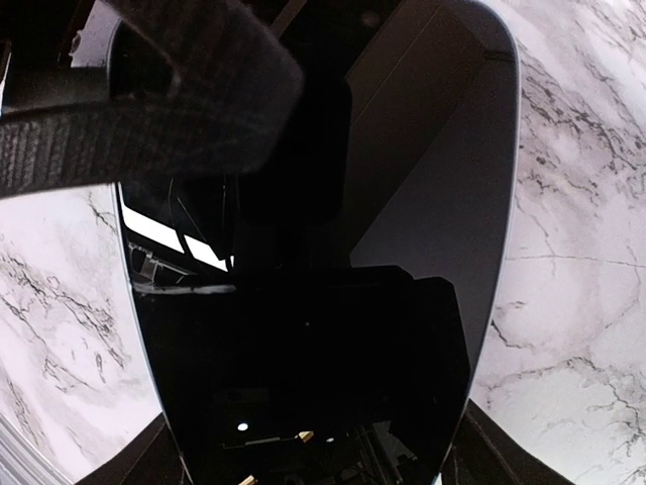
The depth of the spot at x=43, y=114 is 31 millimeters.
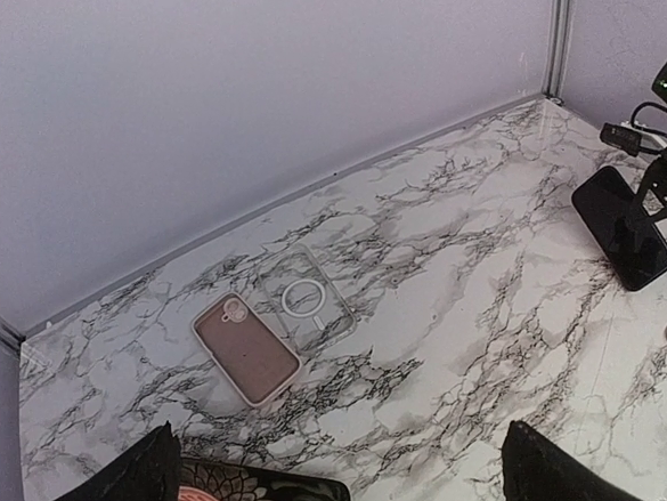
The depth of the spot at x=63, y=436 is 381 millimeters.
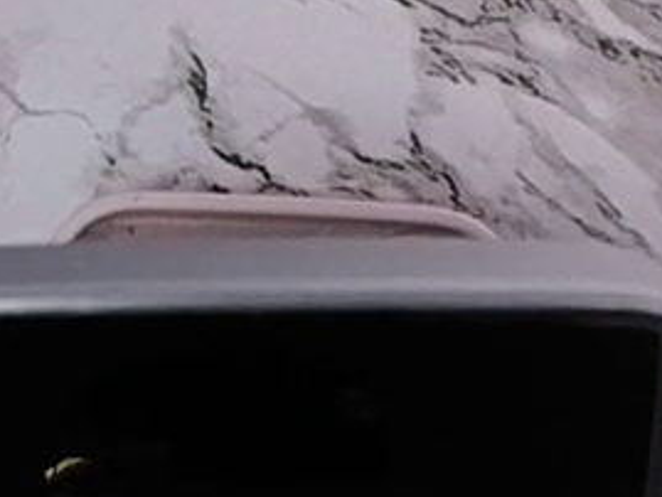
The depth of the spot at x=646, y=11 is 157 millimeters.
